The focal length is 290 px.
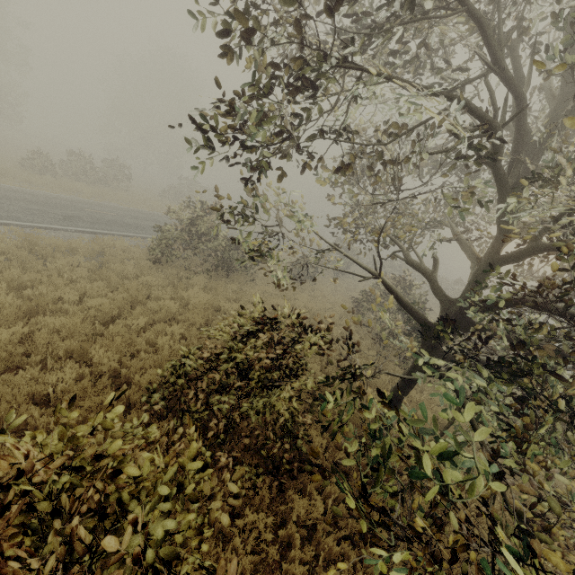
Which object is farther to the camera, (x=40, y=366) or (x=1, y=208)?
(x=1, y=208)

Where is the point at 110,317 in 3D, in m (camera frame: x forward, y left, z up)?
(8.08, 4.99, -0.85)

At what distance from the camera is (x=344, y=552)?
4566 millimetres

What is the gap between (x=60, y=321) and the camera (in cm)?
657

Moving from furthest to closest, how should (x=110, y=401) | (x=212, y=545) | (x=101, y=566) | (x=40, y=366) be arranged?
(x=40, y=366)
(x=212, y=545)
(x=101, y=566)
(x=110, y=401)

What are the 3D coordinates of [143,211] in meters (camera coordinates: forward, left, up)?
(22.36, 11.21, 5.90)

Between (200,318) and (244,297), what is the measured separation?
12.9ft

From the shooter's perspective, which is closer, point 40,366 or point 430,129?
point 430,129

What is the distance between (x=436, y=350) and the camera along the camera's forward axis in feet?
21.2

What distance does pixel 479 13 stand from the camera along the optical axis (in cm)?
387

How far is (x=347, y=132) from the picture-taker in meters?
4.26

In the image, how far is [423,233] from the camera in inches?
326

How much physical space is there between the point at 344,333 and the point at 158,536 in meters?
11.6

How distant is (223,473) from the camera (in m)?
4.27

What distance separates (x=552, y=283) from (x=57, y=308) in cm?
1014

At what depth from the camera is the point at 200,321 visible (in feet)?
29.1

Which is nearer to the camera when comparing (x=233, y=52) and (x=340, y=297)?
(x=233, y=52)

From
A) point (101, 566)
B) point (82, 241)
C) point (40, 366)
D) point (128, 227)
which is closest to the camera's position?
point (101, 566)

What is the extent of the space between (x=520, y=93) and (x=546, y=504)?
6264 mm

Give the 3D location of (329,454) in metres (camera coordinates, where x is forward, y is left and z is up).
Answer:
(6.02, -0.87, -3.49)

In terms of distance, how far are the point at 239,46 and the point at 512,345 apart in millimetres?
5087

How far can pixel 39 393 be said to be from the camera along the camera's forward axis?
5.16 meters

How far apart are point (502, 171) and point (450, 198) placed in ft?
3.89
